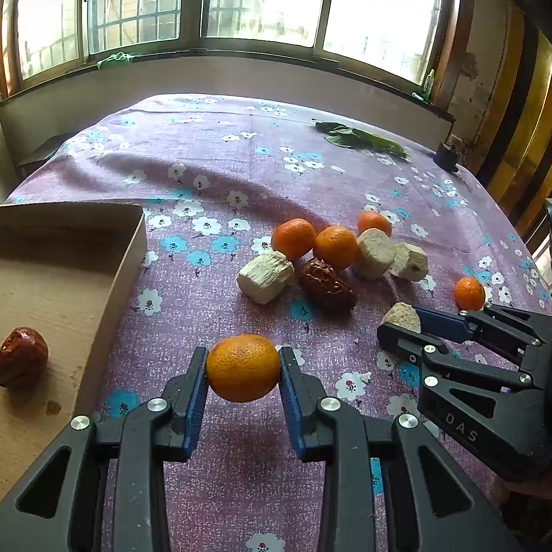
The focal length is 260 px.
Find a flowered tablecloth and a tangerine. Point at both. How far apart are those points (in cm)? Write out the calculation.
Flowered tablecloth: at (201, 178), depth: about 24.2 cm
Tangerine: at (243, 367), depth: about 10.1 cm
Gap in the image plane: about 14.5 cm
Depth gap = 24.2 - 10.1 = 14.1 cm
Total distance = sqrt(gap in the image plane^2 + depth gap^2) = sqrt(14.5^2 + 14.1^2) = 20.2 cm
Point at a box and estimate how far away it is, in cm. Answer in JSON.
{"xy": [125, 272], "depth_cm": 15.3}
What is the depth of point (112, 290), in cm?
13.1
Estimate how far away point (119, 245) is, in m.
0.194
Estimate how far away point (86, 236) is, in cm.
19.2
